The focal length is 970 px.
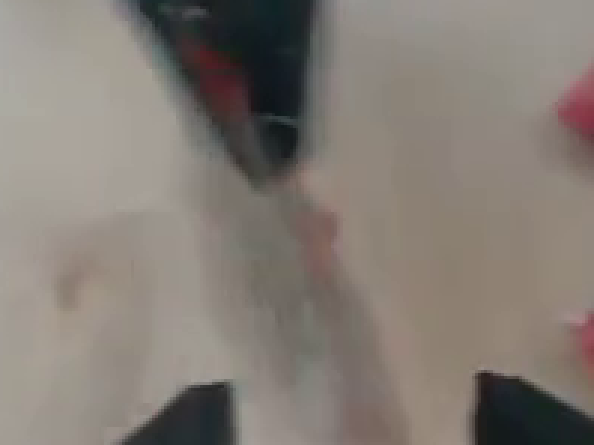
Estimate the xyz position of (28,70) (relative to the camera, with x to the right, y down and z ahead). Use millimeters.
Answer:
(-89, -50, 315)

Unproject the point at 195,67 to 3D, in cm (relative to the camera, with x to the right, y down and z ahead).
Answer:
(-1.7, -2.5, 15.5)

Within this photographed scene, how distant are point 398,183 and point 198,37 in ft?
0.309

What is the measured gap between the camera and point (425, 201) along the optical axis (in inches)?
9.12

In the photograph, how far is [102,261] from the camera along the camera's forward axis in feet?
0.854

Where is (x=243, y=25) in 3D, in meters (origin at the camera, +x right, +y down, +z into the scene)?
(-0.009, -0.031, 0.155)

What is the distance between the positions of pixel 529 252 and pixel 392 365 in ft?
0.128

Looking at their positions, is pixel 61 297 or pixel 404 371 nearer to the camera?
pixel 404 371

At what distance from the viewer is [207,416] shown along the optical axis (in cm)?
9.2

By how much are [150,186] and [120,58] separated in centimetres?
5.5

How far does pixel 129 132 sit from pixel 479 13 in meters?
0.104

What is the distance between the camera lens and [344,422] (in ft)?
0.687

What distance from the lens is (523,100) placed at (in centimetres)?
23.6

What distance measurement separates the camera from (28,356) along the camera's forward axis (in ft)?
0.827

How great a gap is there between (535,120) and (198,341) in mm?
96

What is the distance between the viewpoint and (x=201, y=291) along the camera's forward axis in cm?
24.2

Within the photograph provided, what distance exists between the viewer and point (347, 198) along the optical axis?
24.1cm

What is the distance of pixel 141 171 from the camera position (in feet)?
0.891

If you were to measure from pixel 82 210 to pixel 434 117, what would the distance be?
10.2cm

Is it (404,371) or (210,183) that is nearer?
(404,371)
